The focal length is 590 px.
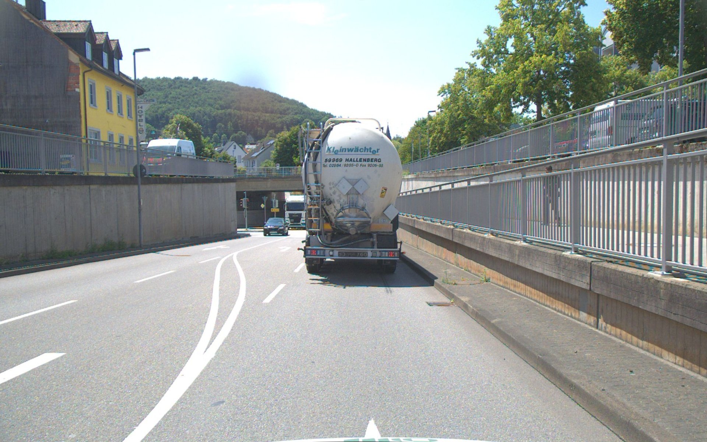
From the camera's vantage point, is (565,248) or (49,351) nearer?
(49,351)

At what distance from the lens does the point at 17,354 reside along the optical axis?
6558mm

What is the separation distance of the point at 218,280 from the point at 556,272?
8.42m

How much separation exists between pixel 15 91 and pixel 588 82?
35.4 meters

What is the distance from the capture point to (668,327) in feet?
19.0

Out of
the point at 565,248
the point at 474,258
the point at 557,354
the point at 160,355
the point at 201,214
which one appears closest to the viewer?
the point at 557,354

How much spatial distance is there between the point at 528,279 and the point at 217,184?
35512mm

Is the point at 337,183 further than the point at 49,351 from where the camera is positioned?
Yes

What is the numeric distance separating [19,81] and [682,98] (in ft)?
132

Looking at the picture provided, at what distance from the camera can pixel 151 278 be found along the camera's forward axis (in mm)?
14756

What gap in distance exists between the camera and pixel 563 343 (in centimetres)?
659

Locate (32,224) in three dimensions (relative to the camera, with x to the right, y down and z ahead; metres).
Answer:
(-9.82, 0.21, 17.86)

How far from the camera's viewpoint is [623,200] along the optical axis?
271 inches

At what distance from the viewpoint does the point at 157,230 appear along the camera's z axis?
96.9 feet

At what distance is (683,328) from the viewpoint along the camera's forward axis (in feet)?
18.2

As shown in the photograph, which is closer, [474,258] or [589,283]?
[589,283]

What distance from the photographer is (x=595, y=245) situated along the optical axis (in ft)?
25.3

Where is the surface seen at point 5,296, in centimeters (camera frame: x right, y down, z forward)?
(-670, 143, 1126)

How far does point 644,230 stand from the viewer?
6.38m

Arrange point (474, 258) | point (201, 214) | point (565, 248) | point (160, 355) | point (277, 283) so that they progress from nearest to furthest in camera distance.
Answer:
point (160, 355) → point (565, 248) → point (277, 283) → point (474, 258) → point (201, 214)

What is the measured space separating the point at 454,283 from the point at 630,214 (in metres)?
6.23

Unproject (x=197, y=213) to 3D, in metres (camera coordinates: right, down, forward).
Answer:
(-10.19, -0.21, 37.54)

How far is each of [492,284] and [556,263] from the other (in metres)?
3.81
